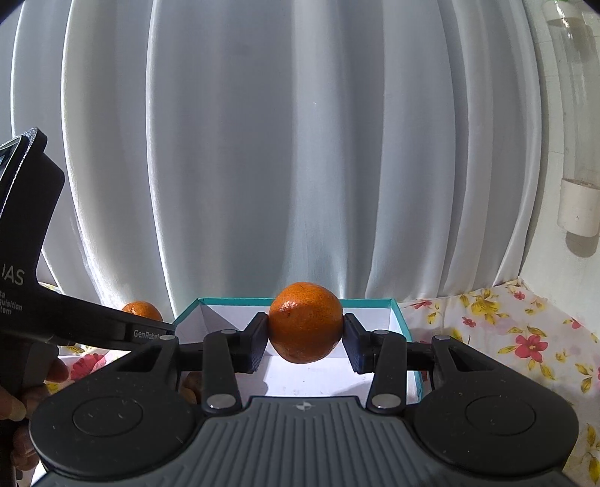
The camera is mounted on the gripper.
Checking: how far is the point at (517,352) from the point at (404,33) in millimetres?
531

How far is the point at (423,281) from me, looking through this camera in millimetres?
497

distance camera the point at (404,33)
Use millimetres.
304

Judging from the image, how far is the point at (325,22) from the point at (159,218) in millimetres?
374

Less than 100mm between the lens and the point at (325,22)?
no

